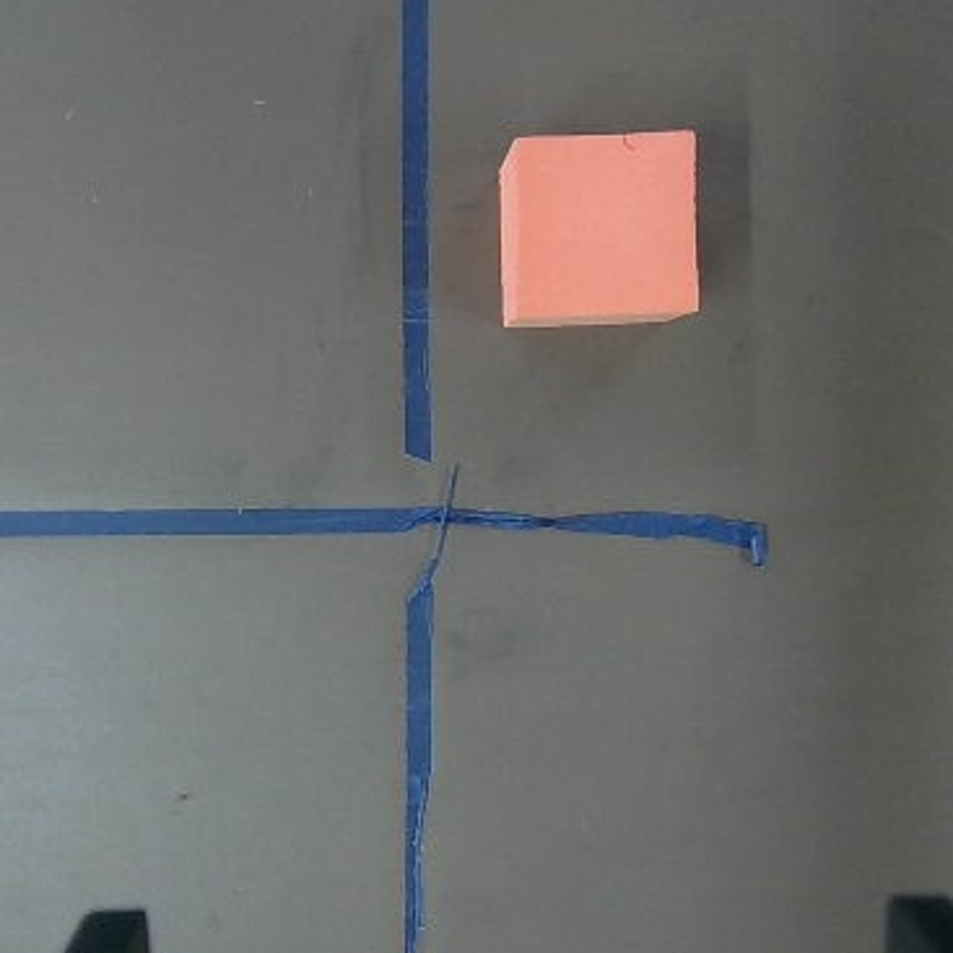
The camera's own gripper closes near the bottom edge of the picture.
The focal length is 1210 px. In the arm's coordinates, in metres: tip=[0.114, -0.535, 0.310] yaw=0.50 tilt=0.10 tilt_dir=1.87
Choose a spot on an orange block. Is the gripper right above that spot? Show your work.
Orange block: pixel (598, 206)
Spot straight below the gripper: (445, 637)
Error right in the image ≈ 0.053 m
Error up in the image ≈ 0.152 m
Image right, in the arm's axes = (cos(yaw), sin(yaw)) = (cos(0.50), sin(0.50)) = (0.878, 0.479)
Image up, in the arm's axes = (-sin(yaw), cos(yaw)) = (-0.479, 0.878)
Move = error right × image right + error up × image up = 0.053 × (0.878, 0.479) + 0.152 × (-0.479, 0.878) = (-0.026, 0.159) m
New position = tip + move = (0.114, -0.535) + (-0.026, 0.159) = (0.088, -0.376) m
Distance to move = √((-0.026)² + 0.159²) = 0.161 m
Lined up (within 0.02 m)? 0.161 ≥ 0.02, so no
